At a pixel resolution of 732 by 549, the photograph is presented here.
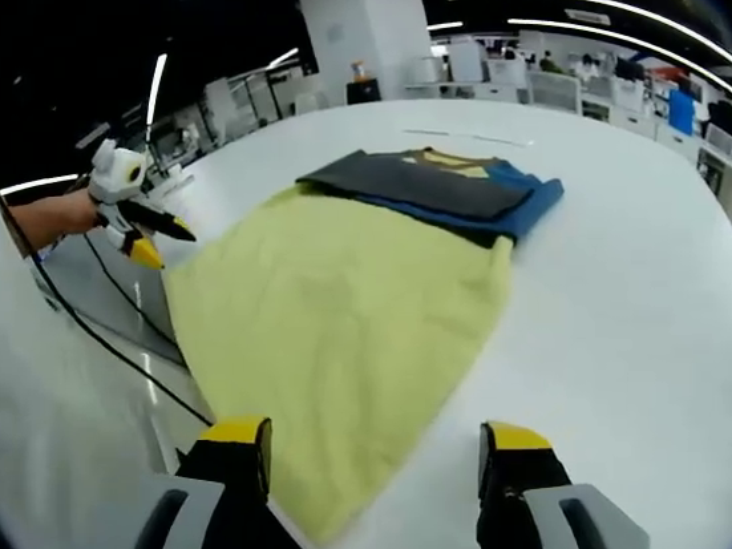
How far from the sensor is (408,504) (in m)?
0.09

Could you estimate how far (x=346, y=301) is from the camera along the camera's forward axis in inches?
7.88

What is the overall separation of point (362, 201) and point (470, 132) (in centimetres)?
34.7

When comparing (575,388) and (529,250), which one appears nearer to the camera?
(575,388)

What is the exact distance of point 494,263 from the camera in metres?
0.19

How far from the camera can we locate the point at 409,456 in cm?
11.1

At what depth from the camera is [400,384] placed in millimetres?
141

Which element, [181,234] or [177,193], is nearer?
[181,234]

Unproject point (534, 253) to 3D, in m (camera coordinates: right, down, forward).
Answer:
(0.135, -0.019, 0.196)

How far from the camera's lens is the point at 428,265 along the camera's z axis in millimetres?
210

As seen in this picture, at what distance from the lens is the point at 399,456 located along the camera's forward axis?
4.39 inches

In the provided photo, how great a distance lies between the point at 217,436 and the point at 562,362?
171 mm

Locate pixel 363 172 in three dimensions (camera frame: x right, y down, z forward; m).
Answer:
(-0.004, -0.143, 0.375)

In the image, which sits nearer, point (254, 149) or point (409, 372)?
point (409, 372)

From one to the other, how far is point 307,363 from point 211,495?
11.8cm

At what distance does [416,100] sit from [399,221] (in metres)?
1.07

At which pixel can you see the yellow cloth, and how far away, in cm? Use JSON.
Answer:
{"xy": [339, 323], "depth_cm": 18.5}

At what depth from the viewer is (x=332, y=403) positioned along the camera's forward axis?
14.1 cm
